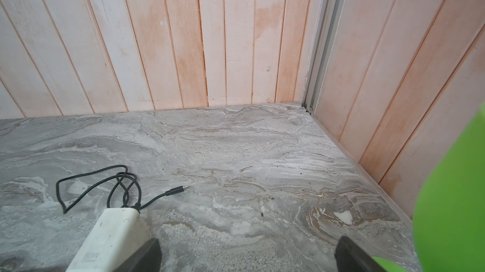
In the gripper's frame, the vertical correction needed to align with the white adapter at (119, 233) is 4 centimeters down.
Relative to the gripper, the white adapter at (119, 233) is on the left.
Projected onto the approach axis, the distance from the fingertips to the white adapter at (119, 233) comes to 4 centimeters.
